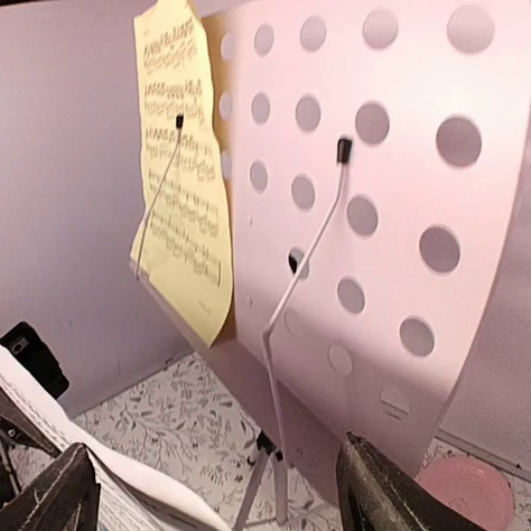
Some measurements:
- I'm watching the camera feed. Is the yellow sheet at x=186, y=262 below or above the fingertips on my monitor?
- Above
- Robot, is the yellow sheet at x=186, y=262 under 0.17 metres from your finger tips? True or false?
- False
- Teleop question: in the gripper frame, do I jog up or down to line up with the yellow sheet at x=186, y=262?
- Down
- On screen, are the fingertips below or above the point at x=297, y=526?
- Above
